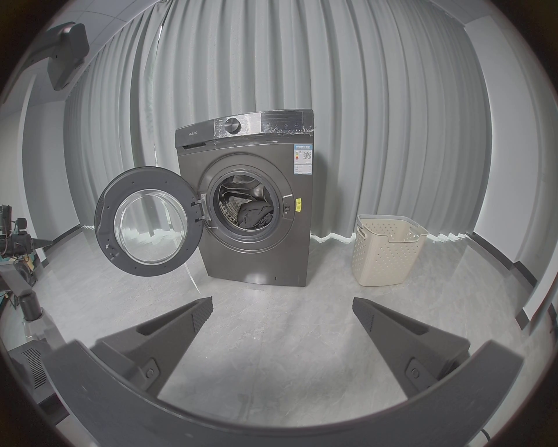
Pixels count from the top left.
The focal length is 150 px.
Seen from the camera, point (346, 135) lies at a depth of 95cm.
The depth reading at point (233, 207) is 94cm.
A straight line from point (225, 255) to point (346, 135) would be 113cm long.
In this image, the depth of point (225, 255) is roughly 76cm.
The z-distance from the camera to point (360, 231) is 76cm.
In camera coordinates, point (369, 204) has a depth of 112cm.
